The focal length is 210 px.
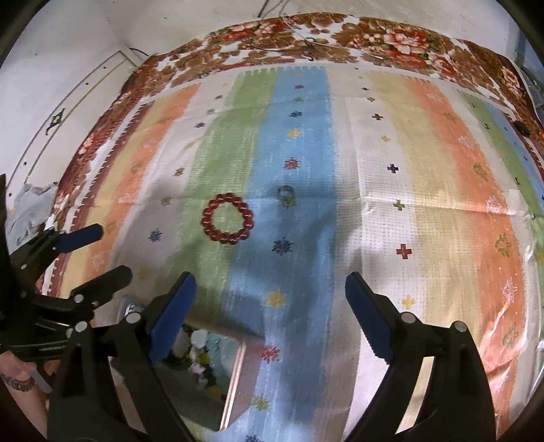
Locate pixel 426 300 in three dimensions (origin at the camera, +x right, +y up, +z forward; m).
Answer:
(0.170, -0.088, 0.172)

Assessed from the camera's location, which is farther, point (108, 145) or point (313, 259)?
point (108, 145)

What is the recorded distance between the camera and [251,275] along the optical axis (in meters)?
0.23

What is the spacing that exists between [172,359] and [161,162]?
0.34m

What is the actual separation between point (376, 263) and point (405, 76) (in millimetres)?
512

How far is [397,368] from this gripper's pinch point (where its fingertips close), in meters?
0.09

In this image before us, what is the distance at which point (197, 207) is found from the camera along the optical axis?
0.944ft

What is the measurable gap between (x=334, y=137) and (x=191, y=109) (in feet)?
1.15

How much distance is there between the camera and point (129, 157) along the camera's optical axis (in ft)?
1.32

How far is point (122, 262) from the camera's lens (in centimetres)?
27.0

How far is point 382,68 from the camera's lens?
0.39m

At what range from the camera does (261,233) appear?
25.0 centimetres

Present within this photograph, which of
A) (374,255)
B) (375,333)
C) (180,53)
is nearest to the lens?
(375,333)

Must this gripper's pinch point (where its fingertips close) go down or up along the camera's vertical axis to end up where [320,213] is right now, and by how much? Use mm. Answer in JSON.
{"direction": "up", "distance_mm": 45}

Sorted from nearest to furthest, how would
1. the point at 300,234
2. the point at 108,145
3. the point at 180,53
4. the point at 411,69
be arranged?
the point at 300,234
the point at 411,69
the point at 108,145
the point at 180,53

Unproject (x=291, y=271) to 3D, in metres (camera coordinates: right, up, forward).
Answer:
(0.021, -0.055, 0.221)

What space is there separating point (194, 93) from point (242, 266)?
50.4 centimetres

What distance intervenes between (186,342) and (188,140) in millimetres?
350

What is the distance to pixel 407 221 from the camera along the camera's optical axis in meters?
0.22

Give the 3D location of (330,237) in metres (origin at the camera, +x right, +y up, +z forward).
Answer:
(0.066, -0.019, 0.230)

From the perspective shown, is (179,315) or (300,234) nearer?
(179,315)

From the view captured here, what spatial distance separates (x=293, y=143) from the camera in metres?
0.30

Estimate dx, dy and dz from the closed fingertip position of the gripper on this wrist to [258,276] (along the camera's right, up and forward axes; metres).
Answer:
(-0.017, -0.025, 0.097)

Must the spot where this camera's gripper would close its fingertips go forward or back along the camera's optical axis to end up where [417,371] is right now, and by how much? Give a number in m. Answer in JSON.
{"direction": "back", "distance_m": 0.088}

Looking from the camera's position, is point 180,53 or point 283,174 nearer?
point 283,174

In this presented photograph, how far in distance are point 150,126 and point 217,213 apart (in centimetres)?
39.1

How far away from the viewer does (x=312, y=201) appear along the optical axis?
255mm
